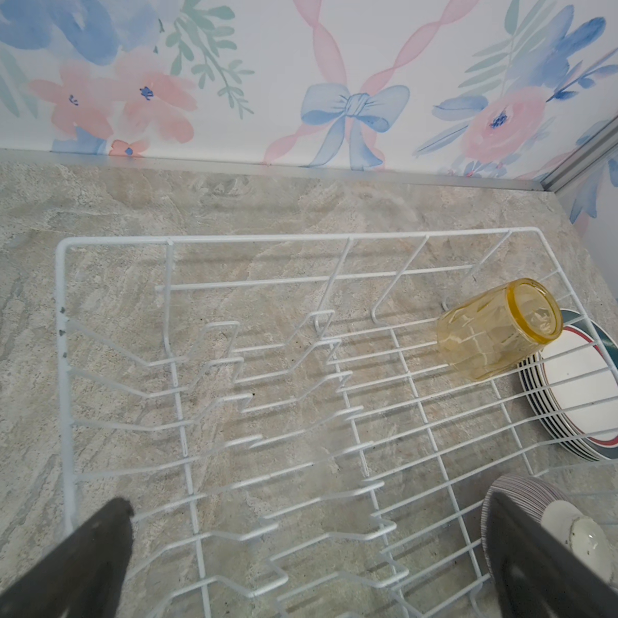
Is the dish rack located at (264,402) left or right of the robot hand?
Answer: Left, no doubt.
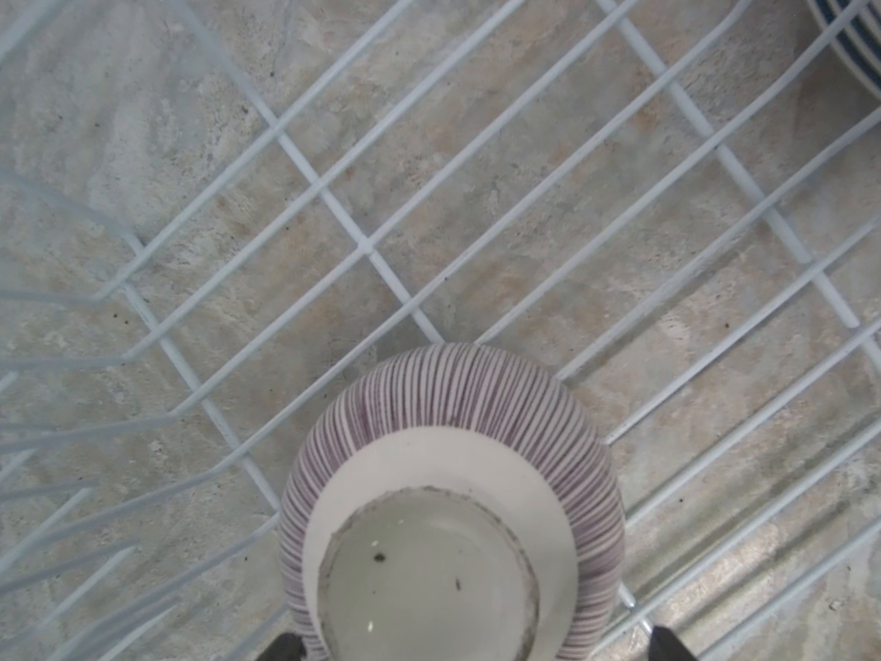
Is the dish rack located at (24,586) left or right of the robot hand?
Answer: Left, no doubt.
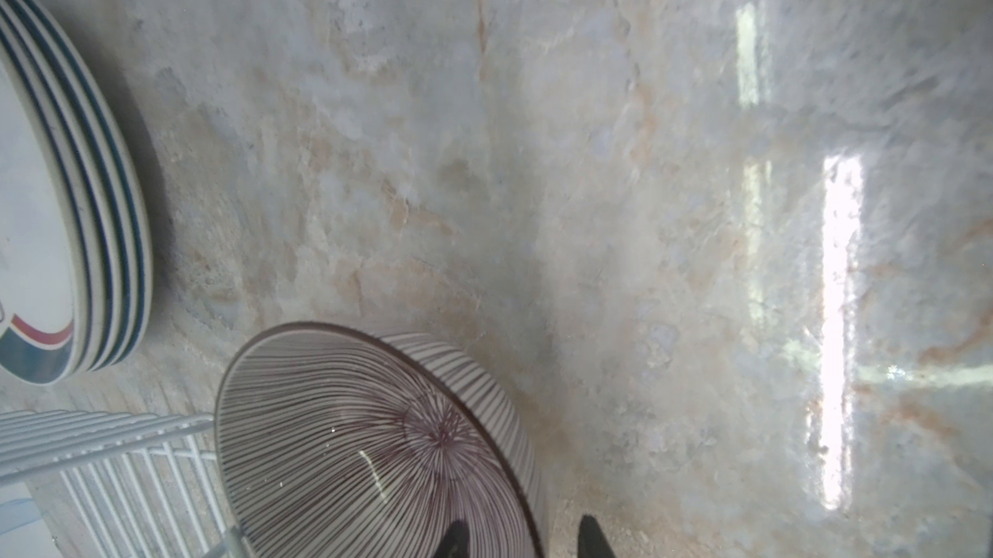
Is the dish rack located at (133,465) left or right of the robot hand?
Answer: Left, no doubt.
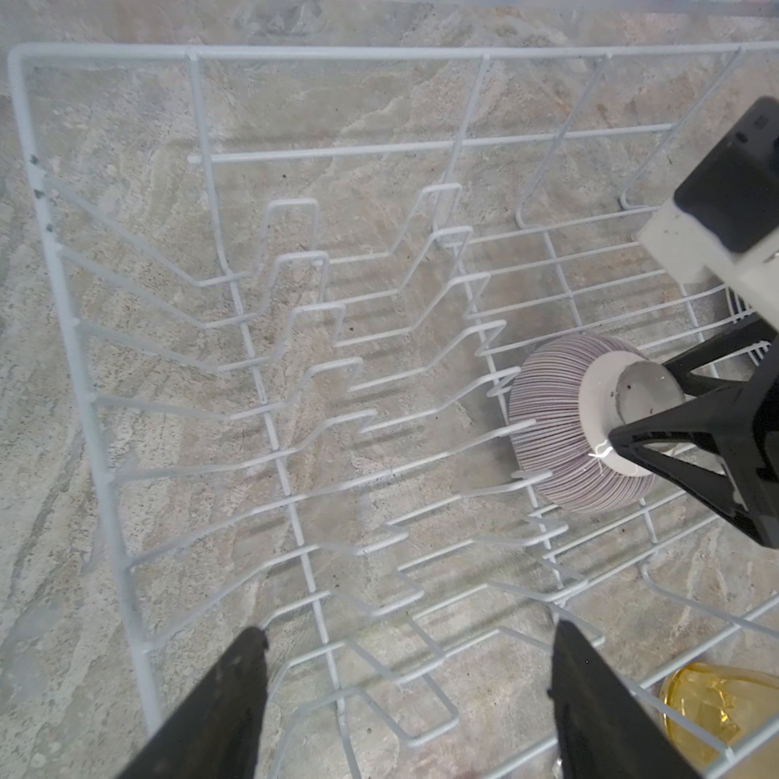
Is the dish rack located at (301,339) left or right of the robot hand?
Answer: Left, no doubt.
